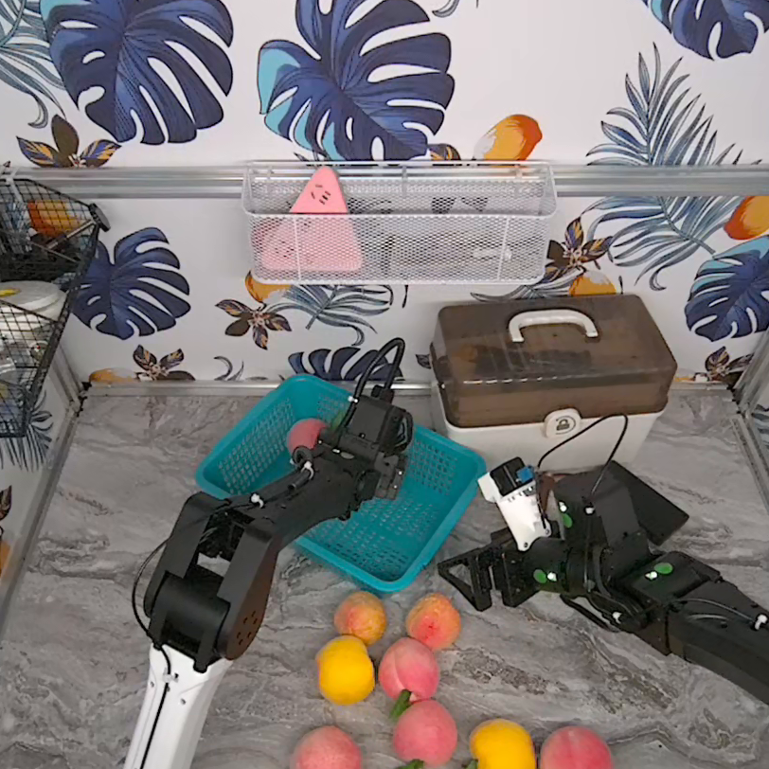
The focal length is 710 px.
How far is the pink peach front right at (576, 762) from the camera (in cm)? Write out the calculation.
Edges: (537, 762), (616, 762)
Physical span ≈ 8.6 cm
Apparent span = 616 - 537 = 79 px
Distance from the camera = focal length × physical span / apparent span = 710 × 8.6 / 79 = 77.3 cm
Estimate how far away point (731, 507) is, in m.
1.086
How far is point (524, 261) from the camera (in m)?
0.916
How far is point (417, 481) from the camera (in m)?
1.086
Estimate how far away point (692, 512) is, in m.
1.085
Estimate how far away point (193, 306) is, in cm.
116.0
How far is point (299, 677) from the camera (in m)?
0.916
